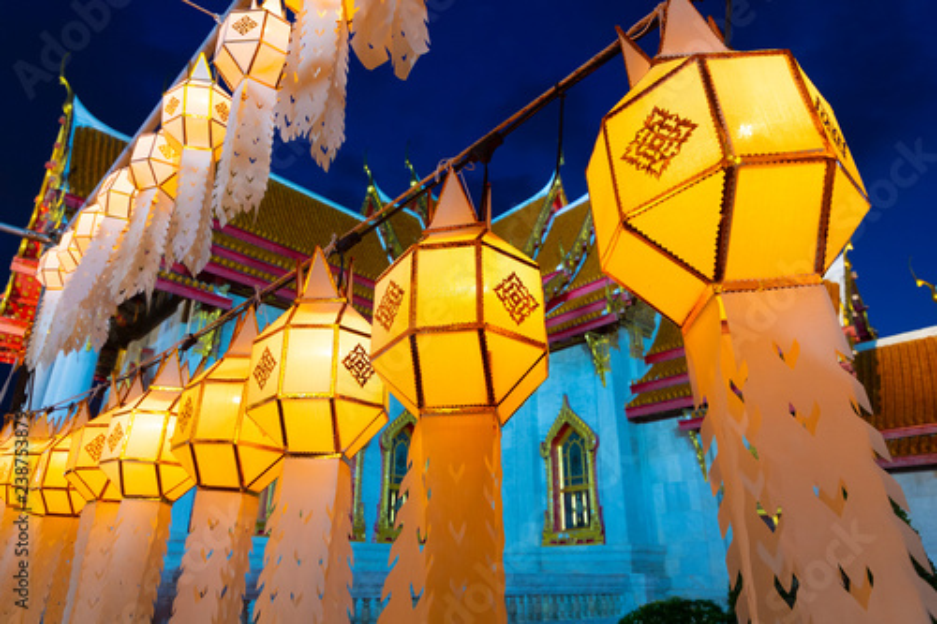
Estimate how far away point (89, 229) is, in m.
4.145
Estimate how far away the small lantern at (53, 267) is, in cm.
473.4
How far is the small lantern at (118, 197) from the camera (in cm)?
389.1
